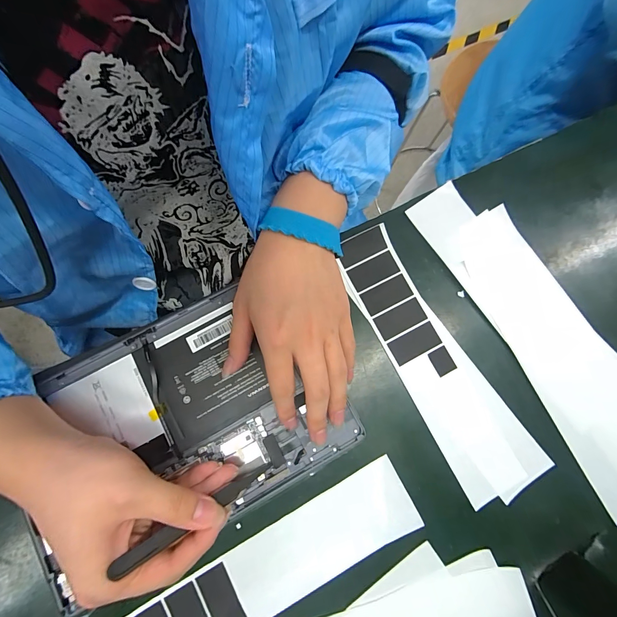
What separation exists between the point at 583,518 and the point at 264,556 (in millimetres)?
282

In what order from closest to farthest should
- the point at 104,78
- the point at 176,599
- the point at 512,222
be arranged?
the point at 104,78 < the point at 176,599 < the point at 512,222

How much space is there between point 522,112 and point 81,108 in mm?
678

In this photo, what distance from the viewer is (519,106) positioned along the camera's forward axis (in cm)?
56.2

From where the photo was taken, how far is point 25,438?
202mm

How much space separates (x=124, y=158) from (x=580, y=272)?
424 millimetres

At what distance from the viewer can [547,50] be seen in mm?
504

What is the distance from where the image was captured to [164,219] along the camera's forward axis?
0.904 ft

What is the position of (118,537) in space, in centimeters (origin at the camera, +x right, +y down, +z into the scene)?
(-11.2, 13.5, 18.8)

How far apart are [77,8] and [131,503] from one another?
0.24 metres

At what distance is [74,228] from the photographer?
20.3cm

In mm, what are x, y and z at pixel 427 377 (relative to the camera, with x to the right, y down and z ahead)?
(112, 65, 300)

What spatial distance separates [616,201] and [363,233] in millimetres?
286

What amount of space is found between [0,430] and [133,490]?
0.10 m

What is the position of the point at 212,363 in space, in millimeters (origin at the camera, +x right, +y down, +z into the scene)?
(-80, 46, 268)

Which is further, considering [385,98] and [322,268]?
[385,98]

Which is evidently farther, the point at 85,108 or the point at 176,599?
the point at 176,599

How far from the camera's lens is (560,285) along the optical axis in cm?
32.4

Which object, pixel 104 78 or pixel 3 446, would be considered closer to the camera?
pixel 104 78

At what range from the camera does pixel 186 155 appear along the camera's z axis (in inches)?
9.22

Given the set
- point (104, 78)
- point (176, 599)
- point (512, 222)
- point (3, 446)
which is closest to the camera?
point (104, 78)

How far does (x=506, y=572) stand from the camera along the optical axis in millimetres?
264

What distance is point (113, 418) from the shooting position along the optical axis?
257 millimetres
